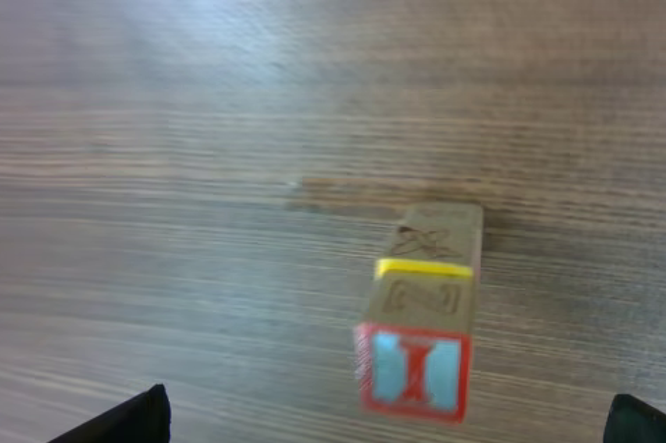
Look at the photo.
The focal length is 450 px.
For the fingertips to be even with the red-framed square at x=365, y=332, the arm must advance 2.8 cm.
